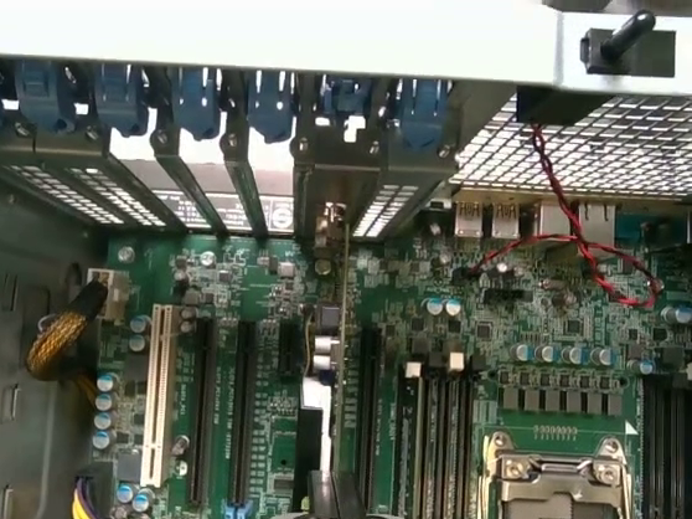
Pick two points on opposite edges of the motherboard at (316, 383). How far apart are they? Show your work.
Real size ≈ 27.6 cm
Edge pixels: (101, 372), (648, 402)
Size in the image = sqrt((648 - 101)^2 + (402 - 372)^2) = 548 px
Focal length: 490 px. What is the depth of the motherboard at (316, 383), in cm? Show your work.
Distance from the camera = focal length * real size / size in the image = 490 * 27.6 / 548 = 24.7 cm
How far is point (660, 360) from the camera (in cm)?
24.3
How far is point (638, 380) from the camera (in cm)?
24.5
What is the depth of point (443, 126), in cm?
13.8
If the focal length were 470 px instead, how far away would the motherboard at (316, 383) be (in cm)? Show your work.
Distance from the camera = focal length * real size / size in the image = 470 * 27.6 / 548 = 23.7 cm
